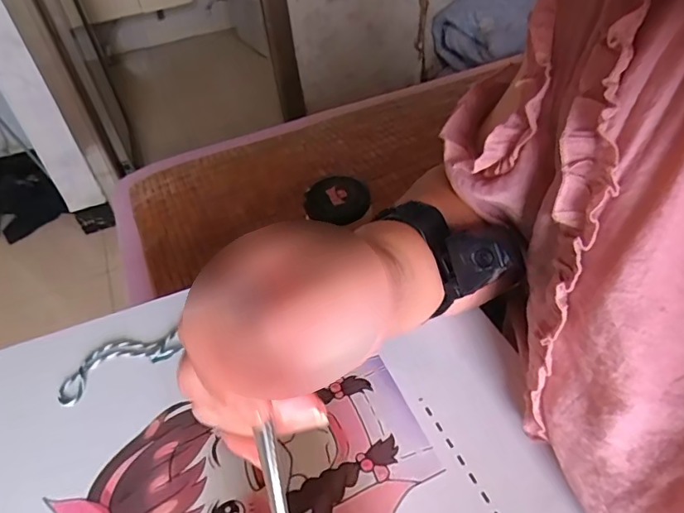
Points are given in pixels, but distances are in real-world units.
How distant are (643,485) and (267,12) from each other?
6.105 feet

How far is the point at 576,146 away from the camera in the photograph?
24.4 cm

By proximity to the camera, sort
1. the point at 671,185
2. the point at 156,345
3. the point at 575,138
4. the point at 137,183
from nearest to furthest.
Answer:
1. the point at 671,185
2. the point at 575,138
3. the point at 156,345
4. the point at 137,183

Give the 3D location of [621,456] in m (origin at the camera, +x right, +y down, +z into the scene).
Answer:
(0.134, 0.096, 0.239)

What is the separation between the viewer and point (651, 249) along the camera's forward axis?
0.715ft

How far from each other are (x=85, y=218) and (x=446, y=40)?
1.502 m

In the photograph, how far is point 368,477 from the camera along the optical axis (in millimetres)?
294

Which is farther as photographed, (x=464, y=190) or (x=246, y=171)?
(x=246, y=171)

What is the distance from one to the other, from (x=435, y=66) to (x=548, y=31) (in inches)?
73.90

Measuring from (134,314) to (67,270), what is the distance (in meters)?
1.554

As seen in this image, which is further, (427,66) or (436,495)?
(427,66)

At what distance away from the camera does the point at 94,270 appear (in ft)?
5.689

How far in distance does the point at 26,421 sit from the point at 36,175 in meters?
2.122

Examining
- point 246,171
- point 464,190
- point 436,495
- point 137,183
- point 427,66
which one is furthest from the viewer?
point 427,66

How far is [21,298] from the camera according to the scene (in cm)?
166.7

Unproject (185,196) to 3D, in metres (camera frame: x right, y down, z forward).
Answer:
(-0.286, -0.110, 0.911)

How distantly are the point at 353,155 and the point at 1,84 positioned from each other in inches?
50.89

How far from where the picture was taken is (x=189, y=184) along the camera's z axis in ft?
3.088

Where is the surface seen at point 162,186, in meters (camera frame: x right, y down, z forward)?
(-0.350, -0.137, 0.969)

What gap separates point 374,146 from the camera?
3.170 ft

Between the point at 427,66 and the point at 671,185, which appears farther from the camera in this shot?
the point at 427,66

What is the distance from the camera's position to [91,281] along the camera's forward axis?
5.645 ft

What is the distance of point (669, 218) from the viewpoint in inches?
8.32
